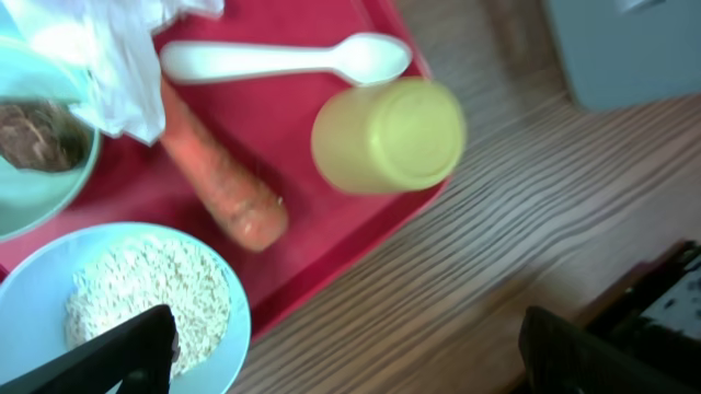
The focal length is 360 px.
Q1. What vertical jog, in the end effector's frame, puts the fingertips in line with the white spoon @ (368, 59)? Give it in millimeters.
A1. In the gripper's own frame, the vertical correction needed to align with the white spoon @ (368, 59) is 51 millimeters up.

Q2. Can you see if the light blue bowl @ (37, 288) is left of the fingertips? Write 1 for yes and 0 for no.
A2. 1

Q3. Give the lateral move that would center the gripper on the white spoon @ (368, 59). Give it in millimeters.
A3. It's 12 millimeters to the right.

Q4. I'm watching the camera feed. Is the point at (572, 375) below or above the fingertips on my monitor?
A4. The point at (572, 375) appears below the fingertips in the picture.

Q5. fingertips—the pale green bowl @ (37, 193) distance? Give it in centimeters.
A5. My estimate: 21 centimeters.

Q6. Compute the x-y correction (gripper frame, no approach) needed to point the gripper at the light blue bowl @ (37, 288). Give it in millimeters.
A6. Go 163 millimeters to the left and 51 millimeters down.

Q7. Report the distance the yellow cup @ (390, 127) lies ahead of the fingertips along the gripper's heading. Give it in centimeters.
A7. Roughly 10 centimeters.

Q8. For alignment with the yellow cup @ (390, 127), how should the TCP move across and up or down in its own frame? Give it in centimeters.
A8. To center the yellow cup @ (390, 127) on the tool axis, the gripper moves 2 centimeters to the right and 3 centimeters up.

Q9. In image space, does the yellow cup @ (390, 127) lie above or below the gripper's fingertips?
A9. The yellow cup @ (390, 127) appears above the gripper's fingertips in the photo.

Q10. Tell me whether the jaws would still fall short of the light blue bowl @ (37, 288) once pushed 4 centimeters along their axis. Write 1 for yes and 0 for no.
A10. 1

